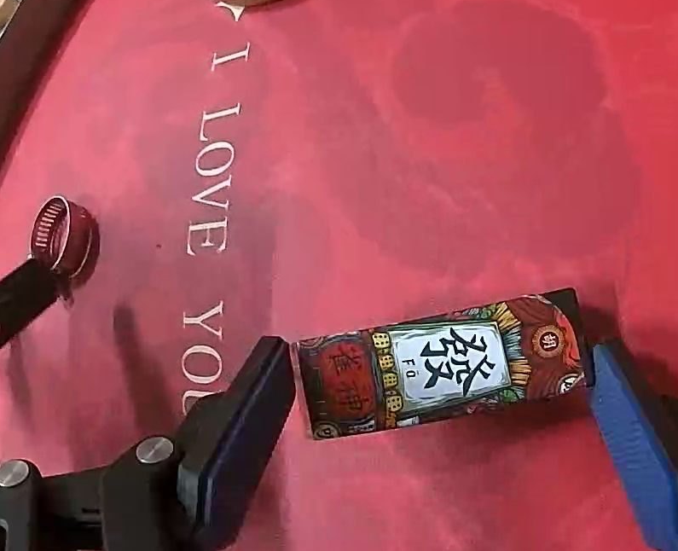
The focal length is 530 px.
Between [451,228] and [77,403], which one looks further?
[77,403]

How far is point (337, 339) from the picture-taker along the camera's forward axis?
0.117 metres

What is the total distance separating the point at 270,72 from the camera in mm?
181

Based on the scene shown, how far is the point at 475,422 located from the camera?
0.130m

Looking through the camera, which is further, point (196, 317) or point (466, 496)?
point (196, 317)

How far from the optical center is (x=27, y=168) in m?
0.251

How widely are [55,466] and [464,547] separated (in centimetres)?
18.1

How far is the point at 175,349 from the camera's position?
0.585ft

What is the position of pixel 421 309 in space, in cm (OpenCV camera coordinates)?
(2.2, 0.9, 14.2)

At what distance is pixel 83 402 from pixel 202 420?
138 mm

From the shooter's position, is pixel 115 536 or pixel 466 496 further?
pixel 466 496

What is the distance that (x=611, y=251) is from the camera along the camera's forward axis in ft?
0.397

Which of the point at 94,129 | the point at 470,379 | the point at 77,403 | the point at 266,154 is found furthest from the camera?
the point at 94,129

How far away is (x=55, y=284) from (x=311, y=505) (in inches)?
4.71

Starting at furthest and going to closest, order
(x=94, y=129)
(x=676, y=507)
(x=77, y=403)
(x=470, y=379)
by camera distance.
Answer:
(x=94, y=129), (x=77, y=403), (x=470, y=379), (x=676, y=507)

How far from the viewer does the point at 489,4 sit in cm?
14.7

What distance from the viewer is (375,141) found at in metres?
0.156

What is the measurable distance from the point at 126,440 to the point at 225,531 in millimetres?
124

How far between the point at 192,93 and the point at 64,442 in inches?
6.24

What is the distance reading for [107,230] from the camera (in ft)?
0.675

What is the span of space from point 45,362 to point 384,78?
0.629 ft

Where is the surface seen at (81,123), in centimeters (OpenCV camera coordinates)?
(-13.1, -7.0, 23.2)

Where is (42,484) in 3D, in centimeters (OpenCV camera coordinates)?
(-5.4, 3.8, 7.7)
